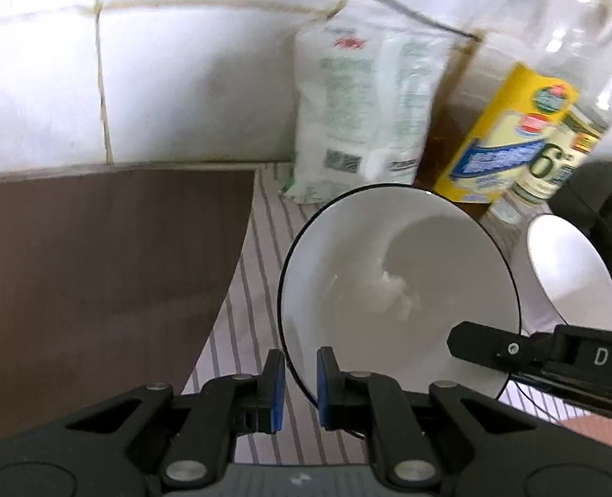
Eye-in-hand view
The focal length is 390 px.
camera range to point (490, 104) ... 9 inches
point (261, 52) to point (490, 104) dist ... 6 inches
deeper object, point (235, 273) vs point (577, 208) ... point (577, 208)
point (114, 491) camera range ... 2 inches
